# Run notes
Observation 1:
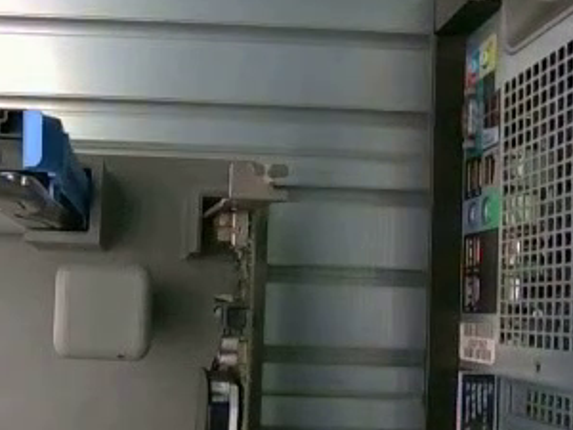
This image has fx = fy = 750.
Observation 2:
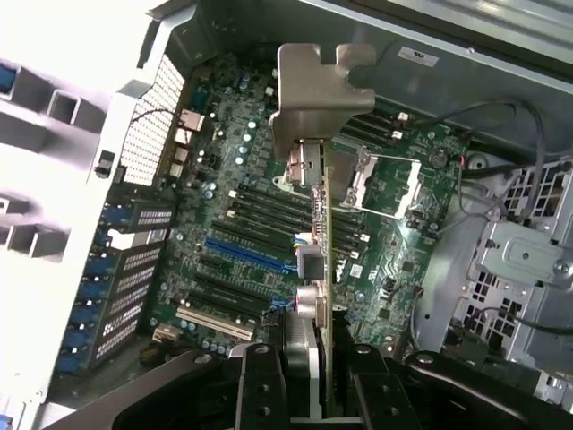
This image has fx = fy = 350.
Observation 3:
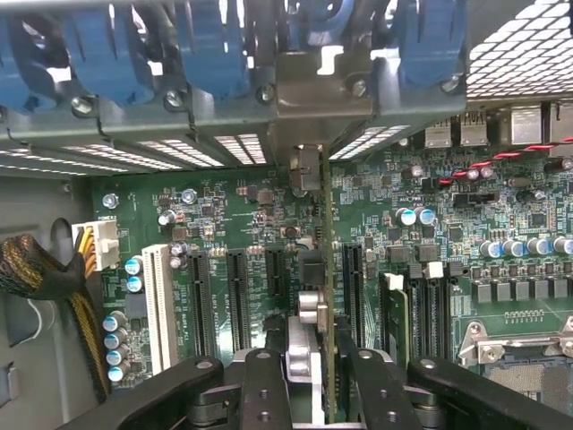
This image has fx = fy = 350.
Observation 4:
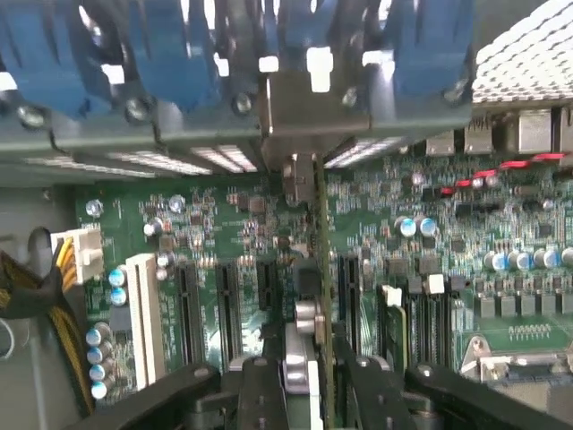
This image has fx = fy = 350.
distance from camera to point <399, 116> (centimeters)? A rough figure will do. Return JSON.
{"value_cm": 7}
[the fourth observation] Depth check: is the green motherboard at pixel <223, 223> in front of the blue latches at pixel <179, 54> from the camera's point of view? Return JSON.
{"value": false}
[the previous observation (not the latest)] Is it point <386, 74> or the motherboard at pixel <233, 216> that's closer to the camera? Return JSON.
{"value": "point <386, 74>"}
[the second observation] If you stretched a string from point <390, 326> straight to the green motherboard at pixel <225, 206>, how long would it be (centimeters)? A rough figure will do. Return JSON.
{"value_cm": 23}
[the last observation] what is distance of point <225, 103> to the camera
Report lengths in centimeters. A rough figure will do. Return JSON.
{"value_cm": 7}
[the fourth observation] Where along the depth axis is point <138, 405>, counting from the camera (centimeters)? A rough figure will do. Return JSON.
{"value_cm": 8}
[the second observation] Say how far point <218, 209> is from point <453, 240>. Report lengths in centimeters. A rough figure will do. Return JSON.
{"value_cm": 27}
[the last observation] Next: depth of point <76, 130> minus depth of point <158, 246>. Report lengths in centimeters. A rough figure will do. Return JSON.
{"value_cm": -11}
